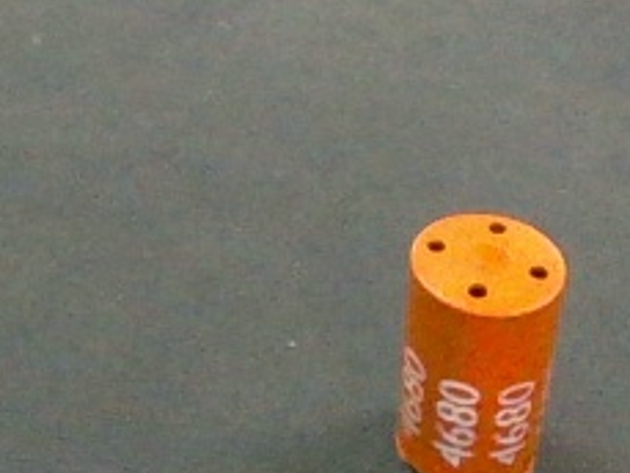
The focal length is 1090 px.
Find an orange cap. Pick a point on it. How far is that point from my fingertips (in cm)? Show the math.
Where the fingertips would meet: at (404, 330), depth ≈ 10.1 cm
Orange cap: at (480, 353), depth ≈ 30.7 cm
Ahead = object depth - fingertip depth = 30.7 - 10.1 = 20.6 cm
Right of the fingertips ≈ 4.0 cm
Down from the fingertips ≈ 5.3 cm
Total distance = √(ahead² + right² + down²) = √(20.6² + 4.0² + 5.3²) = 21.6 cm
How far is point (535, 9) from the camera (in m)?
0.65
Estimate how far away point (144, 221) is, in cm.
46.1
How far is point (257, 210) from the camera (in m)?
0.47
